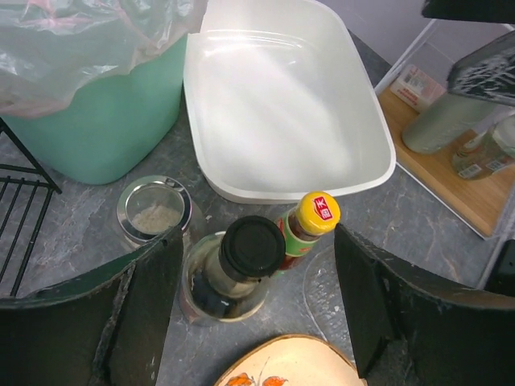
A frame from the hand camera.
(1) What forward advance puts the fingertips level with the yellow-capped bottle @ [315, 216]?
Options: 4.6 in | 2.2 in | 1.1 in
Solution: 2.2 in
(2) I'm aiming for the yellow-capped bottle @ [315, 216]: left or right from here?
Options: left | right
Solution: right
